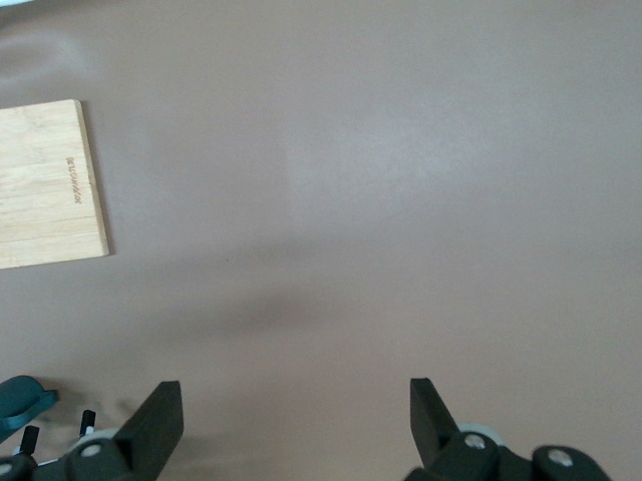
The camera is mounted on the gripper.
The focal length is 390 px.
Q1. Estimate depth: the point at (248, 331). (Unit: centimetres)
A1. 61.6

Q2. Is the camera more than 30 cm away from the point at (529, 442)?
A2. Yes.

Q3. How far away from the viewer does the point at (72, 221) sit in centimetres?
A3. 59.0

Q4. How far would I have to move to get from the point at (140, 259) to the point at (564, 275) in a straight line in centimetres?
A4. 65.4

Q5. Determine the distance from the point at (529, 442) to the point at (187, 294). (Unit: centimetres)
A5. 59.7

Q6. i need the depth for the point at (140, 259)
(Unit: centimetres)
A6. 60.9

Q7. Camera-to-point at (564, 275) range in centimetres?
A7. 58.4

